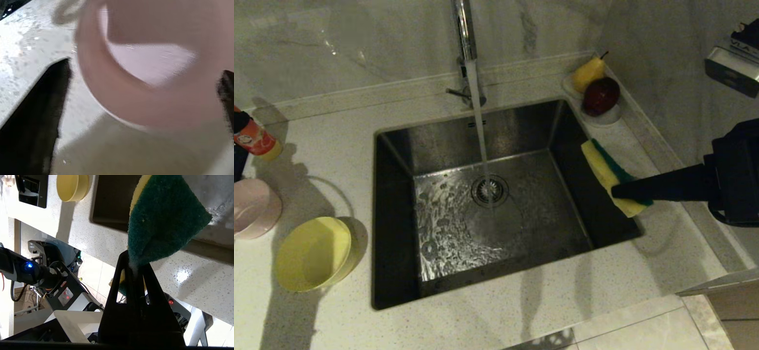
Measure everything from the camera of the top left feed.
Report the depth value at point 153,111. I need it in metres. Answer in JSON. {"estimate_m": 0.217}
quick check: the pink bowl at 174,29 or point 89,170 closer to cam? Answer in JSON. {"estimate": "pink bowl at 174,29"}
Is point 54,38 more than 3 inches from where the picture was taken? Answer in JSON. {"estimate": true}
